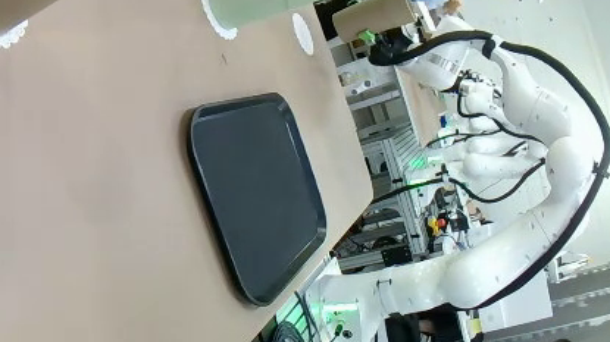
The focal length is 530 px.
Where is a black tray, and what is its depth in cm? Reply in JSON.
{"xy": [255, 176], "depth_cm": 73.5}
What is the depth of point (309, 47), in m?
1.104
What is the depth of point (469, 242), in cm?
271.6
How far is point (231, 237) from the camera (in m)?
0.647
